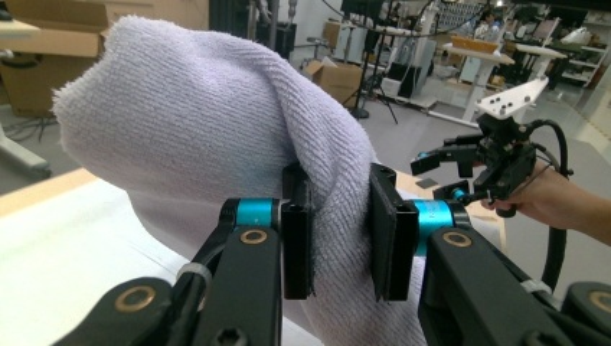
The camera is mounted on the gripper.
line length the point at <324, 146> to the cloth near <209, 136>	3.5 cm
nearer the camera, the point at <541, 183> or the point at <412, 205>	the point at <412, 205>
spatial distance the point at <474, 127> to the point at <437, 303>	343.1 cm
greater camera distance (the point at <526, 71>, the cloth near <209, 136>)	the point at <526, 71>
